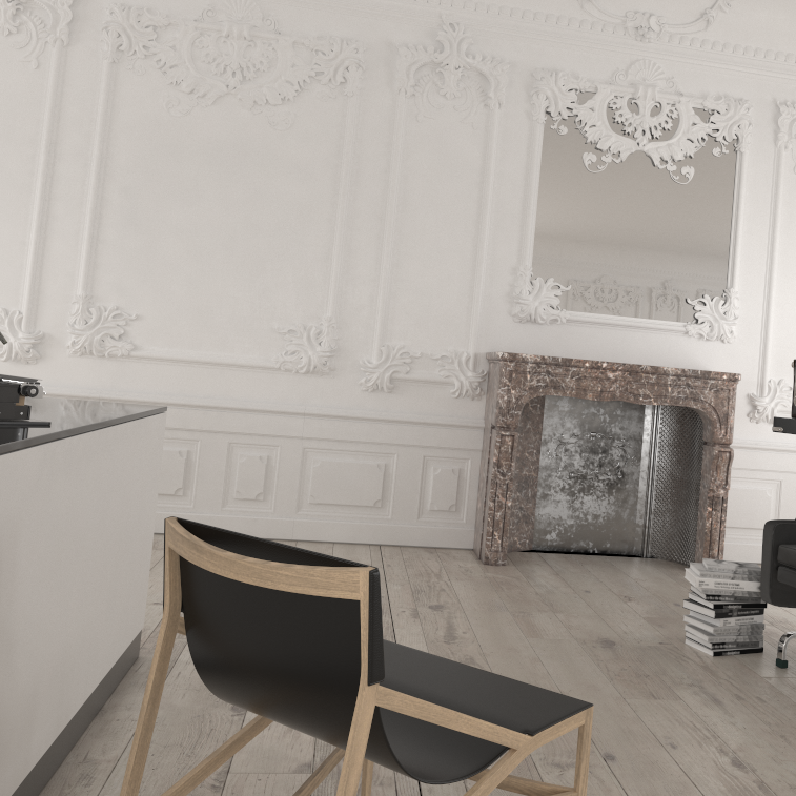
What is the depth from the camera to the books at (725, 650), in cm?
406.6
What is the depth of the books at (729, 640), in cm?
407.4
